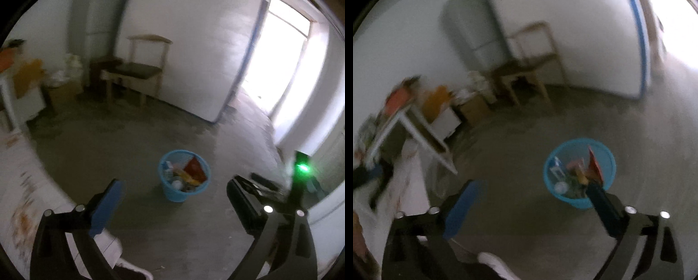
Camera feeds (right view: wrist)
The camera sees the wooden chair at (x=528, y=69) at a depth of 86 centimetres.
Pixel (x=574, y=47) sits 90 centimetres from the camera.
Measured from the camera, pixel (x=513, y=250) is 49 centimetres away.
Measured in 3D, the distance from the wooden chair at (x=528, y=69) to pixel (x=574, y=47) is 45 centimetres.
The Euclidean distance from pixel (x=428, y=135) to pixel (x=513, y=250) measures 154 centimetres.
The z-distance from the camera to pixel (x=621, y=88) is 87 centimetres.
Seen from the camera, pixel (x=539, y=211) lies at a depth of 58 centimetres.
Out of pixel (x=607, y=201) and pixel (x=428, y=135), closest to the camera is pixel (x=607, y=201).
